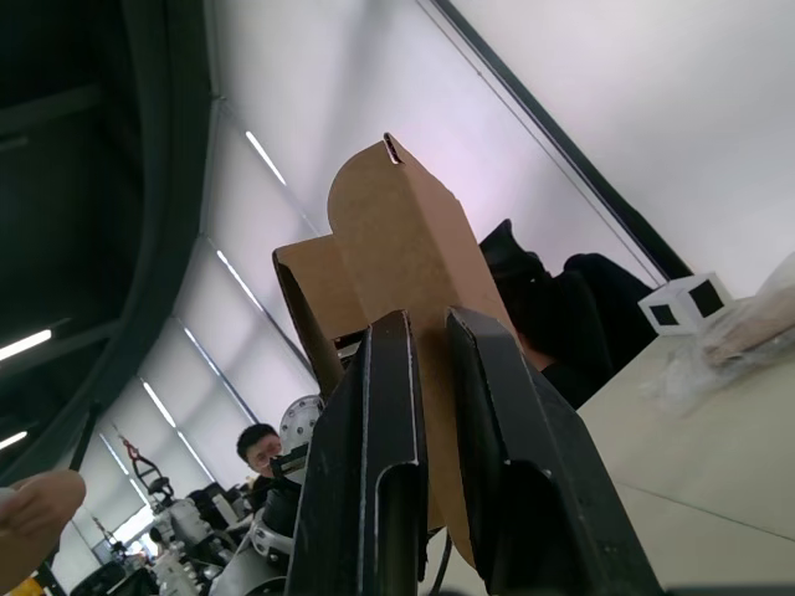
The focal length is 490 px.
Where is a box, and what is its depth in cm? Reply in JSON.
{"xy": [686, 303], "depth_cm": 72.6}
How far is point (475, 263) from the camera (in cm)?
12.9
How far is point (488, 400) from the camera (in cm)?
6.7
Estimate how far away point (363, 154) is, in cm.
12.1
